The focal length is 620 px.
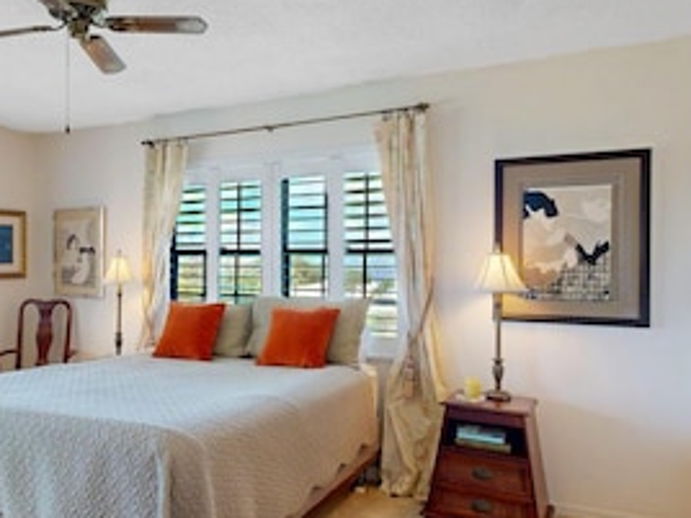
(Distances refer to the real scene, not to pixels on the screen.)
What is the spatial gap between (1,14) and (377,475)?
127 inches

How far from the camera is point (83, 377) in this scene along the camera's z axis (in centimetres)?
292

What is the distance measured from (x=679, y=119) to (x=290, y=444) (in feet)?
8.19

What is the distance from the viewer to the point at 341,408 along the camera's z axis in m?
3.24

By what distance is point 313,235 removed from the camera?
416cm

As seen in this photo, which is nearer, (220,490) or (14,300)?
(220,490)

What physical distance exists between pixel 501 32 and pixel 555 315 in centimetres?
150

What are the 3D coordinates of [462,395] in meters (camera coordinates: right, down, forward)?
(0.57, 0.73, 3.50)

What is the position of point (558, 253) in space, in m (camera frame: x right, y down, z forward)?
(1.07, -0.03, 3.61)

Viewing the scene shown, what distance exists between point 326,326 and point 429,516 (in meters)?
1.12

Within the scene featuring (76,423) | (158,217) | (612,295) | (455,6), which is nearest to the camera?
(76,423)

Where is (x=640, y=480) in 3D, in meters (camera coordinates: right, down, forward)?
(1.41, 1.12, 3.49)

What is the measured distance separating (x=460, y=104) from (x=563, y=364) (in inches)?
61.5

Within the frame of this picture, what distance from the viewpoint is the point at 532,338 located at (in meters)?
3.69

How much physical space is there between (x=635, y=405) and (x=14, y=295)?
173 inches

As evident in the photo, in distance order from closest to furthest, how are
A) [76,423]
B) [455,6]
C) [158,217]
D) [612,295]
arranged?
[76,423] < [455,6] < [612,295] < [158,217]

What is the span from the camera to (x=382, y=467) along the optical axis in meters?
3.77

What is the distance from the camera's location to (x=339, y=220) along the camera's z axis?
13.4 ft

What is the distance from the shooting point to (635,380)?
3.52 metres

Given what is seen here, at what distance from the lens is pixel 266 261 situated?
4.25 meters

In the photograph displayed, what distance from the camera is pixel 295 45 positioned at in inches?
127

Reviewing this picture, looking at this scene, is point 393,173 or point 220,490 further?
point 393,173

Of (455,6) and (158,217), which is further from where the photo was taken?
(158,217)
